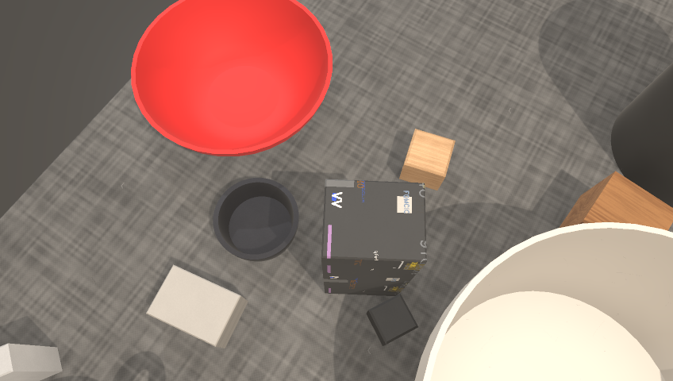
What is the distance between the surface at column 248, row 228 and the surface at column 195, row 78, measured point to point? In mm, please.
129 millimeters.
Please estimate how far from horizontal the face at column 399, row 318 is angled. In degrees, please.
0 deg.
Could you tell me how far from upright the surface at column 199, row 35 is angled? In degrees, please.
36 deg.
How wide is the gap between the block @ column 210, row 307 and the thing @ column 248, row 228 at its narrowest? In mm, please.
21 millimeters.
